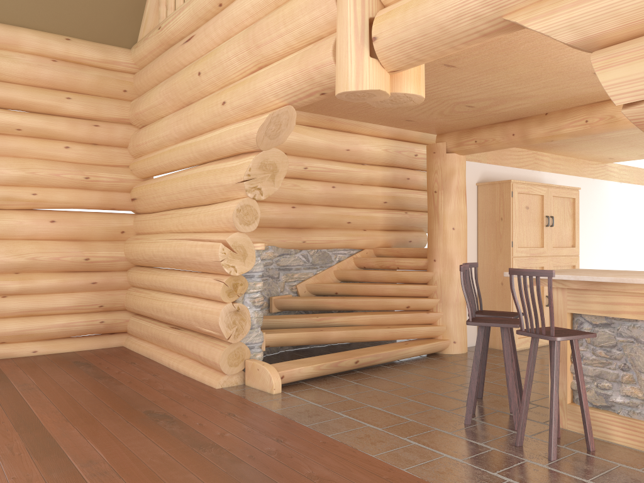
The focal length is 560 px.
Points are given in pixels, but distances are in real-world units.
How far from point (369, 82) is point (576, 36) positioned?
4.94 feet

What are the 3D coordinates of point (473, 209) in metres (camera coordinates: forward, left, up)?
(8.23, -2.23, 0.48)

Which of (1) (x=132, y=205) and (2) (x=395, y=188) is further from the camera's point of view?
(2) (x=395, y=188)

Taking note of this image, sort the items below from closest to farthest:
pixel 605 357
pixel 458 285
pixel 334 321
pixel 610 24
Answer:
pixel 610 24 → pixel 605 357 → pixel 334 321 → pixel 458 285

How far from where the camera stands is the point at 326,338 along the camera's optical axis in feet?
22.1

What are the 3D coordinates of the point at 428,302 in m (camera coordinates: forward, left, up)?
(7.69, -1.47, -0.84)

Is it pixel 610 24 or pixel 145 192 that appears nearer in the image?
pixel 610 24

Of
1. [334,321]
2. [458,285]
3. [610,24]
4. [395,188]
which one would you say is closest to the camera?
[610,24]

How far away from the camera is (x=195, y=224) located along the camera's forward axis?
6.55 m

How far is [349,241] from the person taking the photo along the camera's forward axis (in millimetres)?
8372

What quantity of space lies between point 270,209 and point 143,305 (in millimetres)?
2164

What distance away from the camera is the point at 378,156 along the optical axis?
8.64 metres

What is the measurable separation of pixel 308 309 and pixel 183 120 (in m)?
2.96

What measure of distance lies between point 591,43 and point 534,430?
3055 millimetres

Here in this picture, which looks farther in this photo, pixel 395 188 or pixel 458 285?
pixel 395 188

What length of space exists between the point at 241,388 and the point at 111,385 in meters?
1.40

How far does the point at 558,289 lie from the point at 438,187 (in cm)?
339

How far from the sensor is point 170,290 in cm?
697

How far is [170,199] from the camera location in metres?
7.08

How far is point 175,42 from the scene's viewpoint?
7229 millimetres

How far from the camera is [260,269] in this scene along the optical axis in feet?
20.0

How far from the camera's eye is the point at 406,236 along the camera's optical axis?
9.05 meters

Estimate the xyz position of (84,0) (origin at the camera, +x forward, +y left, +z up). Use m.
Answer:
(7.58, 3.23, 3.28)
